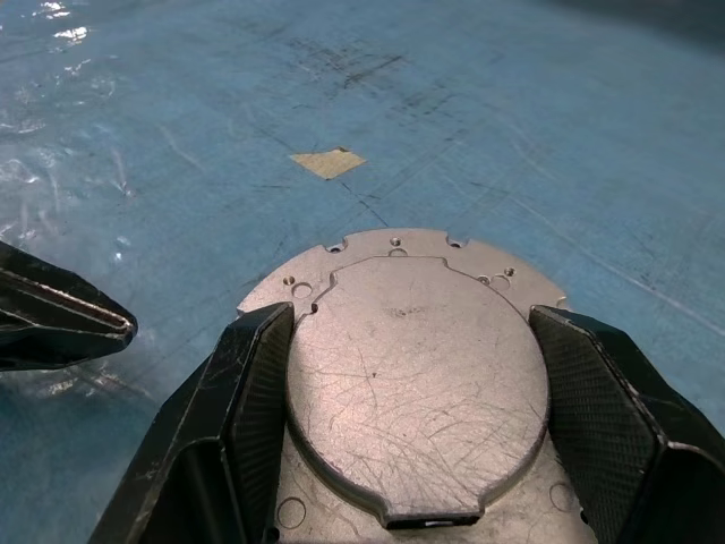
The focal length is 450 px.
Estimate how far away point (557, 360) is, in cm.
8.9
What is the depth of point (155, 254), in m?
0.17
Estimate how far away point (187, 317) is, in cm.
15.4
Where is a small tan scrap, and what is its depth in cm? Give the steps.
Pixel: (333, 163)
Edge pixels: (306, 168), (364, 158)
Size in the image = sqrt((364 - 306)^2 + (168 - 158)^2) = 59 px
Real size ≈ 2.8 cm
Distance = focal length * real size / size in the image = 450 * 2.8 / 59 = 21.4 cm
